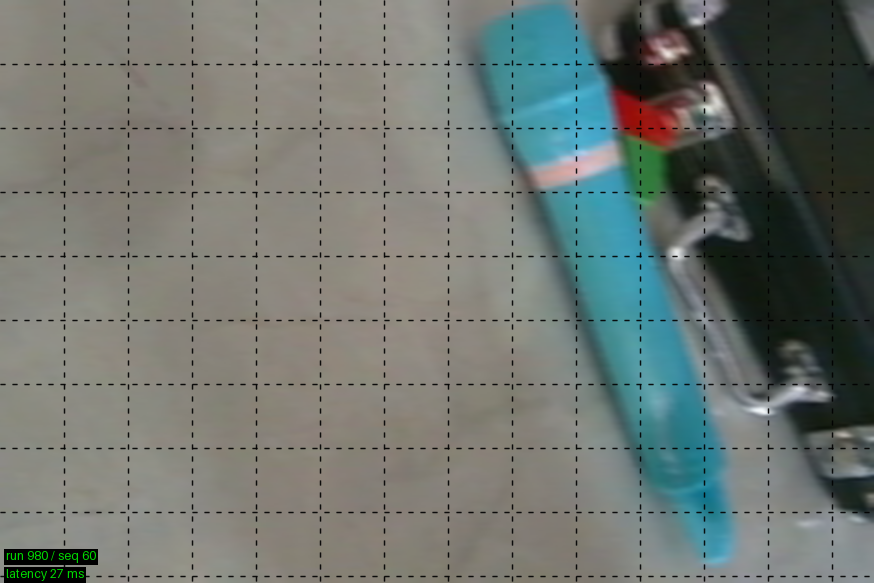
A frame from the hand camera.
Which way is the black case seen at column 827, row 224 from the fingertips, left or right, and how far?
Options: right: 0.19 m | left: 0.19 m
right: 0.19 m
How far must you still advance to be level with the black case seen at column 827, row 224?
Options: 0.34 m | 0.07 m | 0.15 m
0.34 m
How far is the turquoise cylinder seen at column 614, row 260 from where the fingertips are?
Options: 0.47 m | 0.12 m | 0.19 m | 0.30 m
0.30 m
